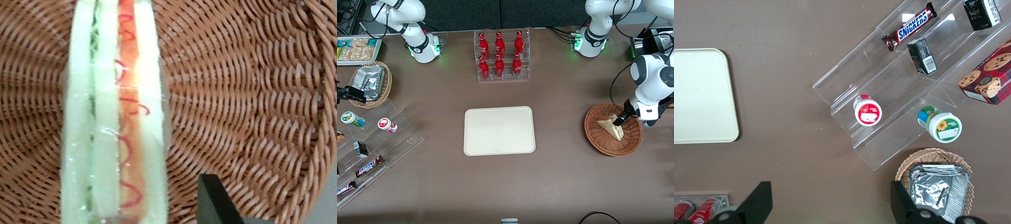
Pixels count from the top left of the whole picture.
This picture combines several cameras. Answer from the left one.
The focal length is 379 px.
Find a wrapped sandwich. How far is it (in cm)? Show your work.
Location: (115, 132)
Edge pixels: (64, 134), (167, 135)
Span in the image = √((167 − 64)² + (135 − 134)²) = 103 px
Actual span ≈ 5.2 cm
Depth = focal length × actual span / span in the image = 379 × 5.2 / 103 = 19.1 cm
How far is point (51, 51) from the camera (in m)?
0.266
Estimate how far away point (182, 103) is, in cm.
26.8
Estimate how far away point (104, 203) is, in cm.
16.5
